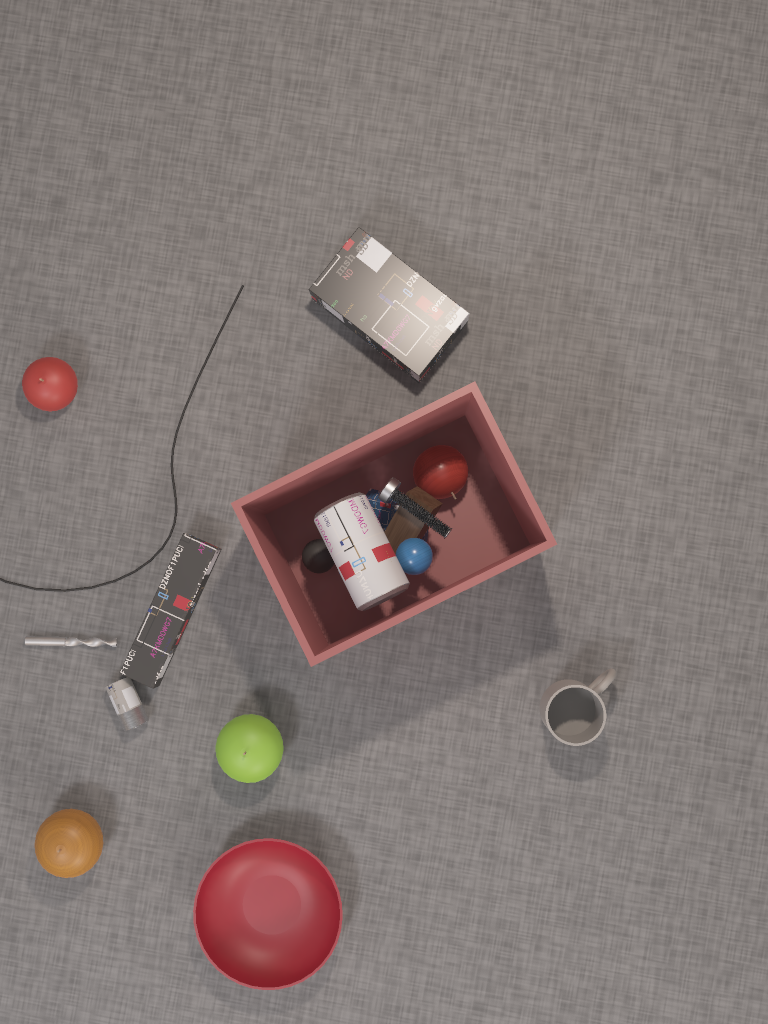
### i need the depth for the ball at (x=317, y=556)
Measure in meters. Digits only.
1.60

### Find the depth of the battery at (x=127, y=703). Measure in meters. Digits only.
1.61

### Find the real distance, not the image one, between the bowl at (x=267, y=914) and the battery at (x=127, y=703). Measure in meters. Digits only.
0.32

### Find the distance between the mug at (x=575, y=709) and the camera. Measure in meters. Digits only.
1.62

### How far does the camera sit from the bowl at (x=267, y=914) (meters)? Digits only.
1.62

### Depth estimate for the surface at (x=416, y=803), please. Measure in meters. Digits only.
1.63

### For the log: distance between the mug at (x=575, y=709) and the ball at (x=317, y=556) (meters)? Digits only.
0.37

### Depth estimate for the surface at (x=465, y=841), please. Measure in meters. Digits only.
1.62

